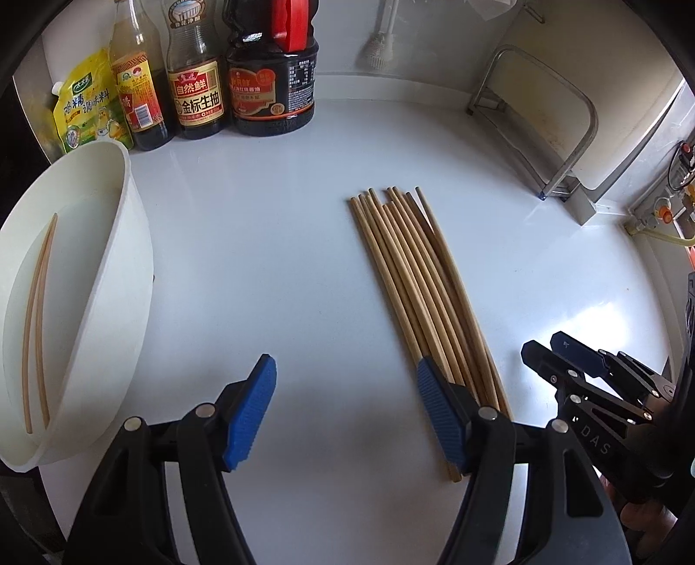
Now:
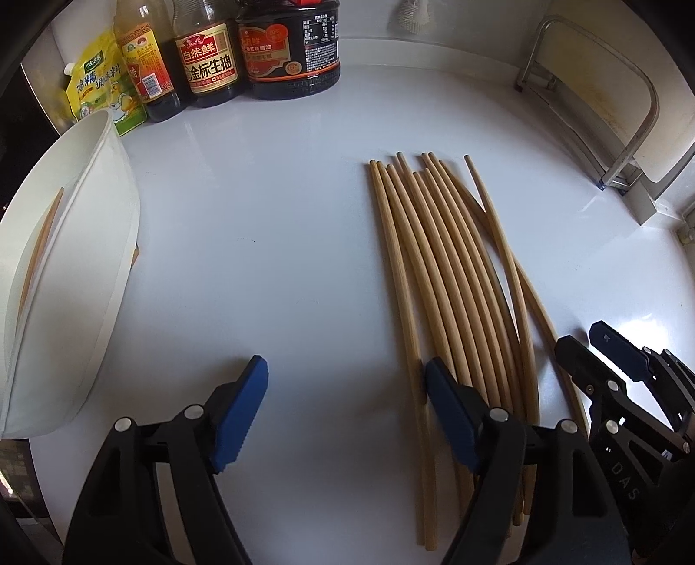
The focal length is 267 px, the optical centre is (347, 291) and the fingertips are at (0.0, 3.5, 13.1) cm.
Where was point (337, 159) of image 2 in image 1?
[321, 195]
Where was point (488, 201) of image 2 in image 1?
[436, 224]
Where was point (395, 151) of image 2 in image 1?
[367, 187]
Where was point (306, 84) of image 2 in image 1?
[286, 123]
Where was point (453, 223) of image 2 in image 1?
[416, 246]
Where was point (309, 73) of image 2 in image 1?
[289, 113]
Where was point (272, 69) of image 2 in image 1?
[258, 109]
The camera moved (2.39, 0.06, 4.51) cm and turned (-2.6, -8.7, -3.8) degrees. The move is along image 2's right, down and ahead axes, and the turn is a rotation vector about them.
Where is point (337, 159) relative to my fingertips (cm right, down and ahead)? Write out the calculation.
Match in image 1: (321, 195)
Lens distortion: small
Without the rotation = (321, 195) rotated by (2.6, 8.7, 3.8) degrees = (368, 181)
Parallax in x = 368 - 337 = 31 px
Pixels from centre = 368 - 347 = 21 px
Depth = (focal length * move right - pixels from centre * move ahead) / parallax = (267 * 2.39 - 21 * 4.51) / 31 = (638.13 - 94.71) / 31 = 543.42 / 31 = 17.5 cm
Right of the camera ~ -0.7 cm
Down from the camera ~ -9.5 cm
Offset = (right, down, depth) - fingertips = (-0.7, -9.5, 17.5) - (0.0, 3.5, 13.1) = (-0.7, -13.0, 4.4) cm
Between the fingers? no
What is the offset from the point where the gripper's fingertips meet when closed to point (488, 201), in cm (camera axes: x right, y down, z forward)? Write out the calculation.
Match in image 1: (436, 224)
Lens distortion: too large to triangulate
Estimated depth ~ 15.0 cm
Right of the camera ~ 9.3 cm
Down from the camera ~ -5.9 cm
Offset = (right, down, depth) - fingertips = (9.3, -5.9, 15.0) - (0.0, 3.5, 13.1) = (9.3, -9.4, 1.9) cm
Between the fingers? no
